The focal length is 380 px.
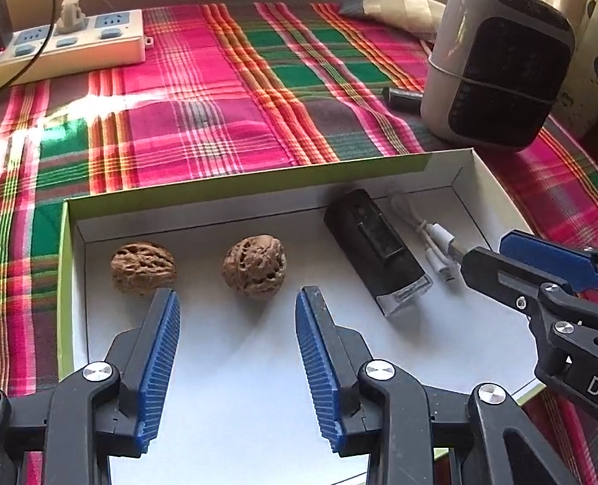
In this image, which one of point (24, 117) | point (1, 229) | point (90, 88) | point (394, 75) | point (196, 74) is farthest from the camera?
point (394, 75)

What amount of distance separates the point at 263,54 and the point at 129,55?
4.88 inches

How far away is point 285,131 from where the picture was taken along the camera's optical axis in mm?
259

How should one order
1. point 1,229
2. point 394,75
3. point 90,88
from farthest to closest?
point 394,75 > point 90,88 > point 1,229

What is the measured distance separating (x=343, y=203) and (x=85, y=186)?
150 millimetres

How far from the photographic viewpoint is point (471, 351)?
18.6 centimetres

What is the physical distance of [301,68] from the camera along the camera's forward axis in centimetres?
31.7

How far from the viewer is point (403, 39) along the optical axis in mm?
404

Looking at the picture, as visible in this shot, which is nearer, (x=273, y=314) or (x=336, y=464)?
(x=336, y=464)

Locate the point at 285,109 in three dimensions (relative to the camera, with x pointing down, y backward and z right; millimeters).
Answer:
(-98, -271, -9)

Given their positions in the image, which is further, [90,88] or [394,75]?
[394,75]

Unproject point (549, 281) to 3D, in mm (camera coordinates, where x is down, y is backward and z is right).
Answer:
(18, -125, 98)

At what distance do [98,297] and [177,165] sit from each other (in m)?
0.10

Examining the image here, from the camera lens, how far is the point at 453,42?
222 mm

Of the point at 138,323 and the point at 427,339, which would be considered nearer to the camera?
the point at 138,323

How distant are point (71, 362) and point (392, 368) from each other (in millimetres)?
115

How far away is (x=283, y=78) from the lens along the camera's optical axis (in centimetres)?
30.3

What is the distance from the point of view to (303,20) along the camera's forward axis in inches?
15.27

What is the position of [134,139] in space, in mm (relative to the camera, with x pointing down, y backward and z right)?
(-68, -229, -107)

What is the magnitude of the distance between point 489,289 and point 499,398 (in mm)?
88

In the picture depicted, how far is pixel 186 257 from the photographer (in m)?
0.18

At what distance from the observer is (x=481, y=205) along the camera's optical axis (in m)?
0.23

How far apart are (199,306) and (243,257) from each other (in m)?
0.03
